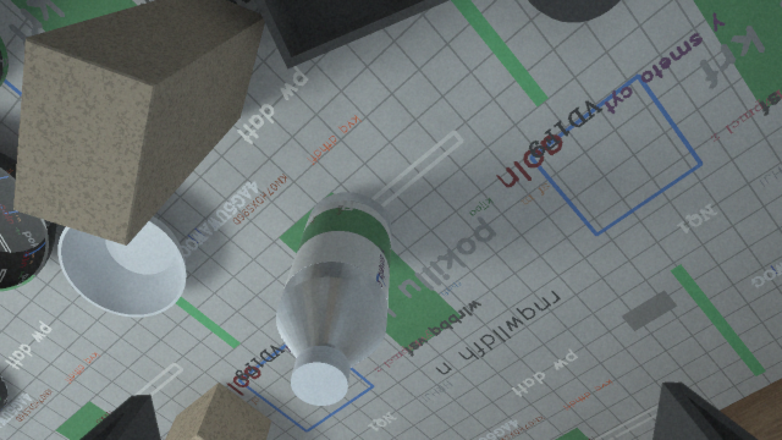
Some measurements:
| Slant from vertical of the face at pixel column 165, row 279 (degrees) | 35 |
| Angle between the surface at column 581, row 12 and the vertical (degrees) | 90 |
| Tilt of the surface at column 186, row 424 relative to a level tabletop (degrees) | 90 |
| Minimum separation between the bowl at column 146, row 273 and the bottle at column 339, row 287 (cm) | 9 |
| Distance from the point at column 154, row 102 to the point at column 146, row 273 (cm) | 29 |
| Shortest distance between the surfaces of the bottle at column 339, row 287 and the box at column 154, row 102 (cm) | 8 |
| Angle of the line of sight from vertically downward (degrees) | 27 |
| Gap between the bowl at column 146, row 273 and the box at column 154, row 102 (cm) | 8 |
